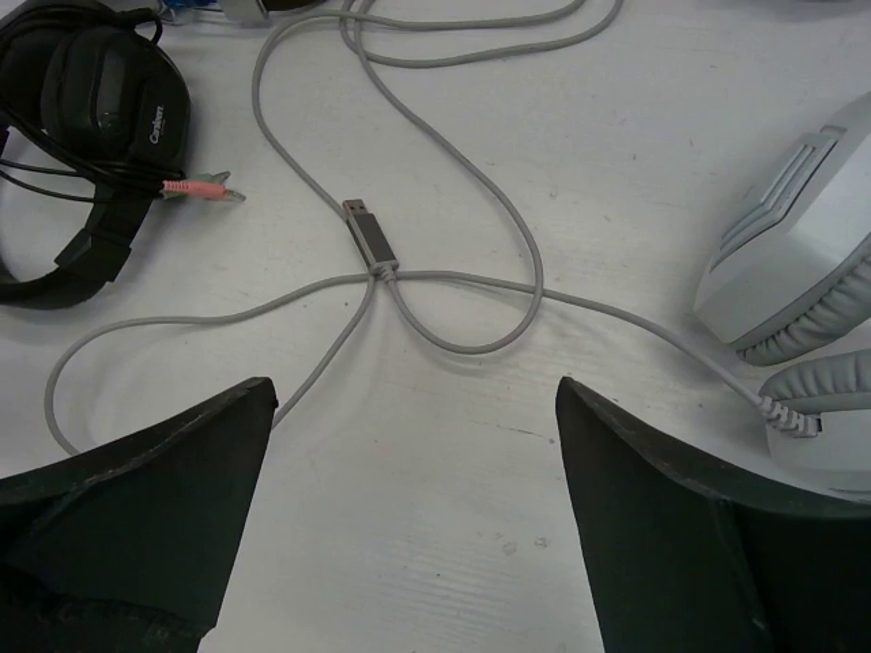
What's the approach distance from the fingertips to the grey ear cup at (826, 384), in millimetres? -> 21 millimetres
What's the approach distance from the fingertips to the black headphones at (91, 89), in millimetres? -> 188 millimetres
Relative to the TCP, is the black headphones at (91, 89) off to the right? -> no
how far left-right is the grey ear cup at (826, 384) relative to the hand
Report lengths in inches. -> right: 5.5 inches
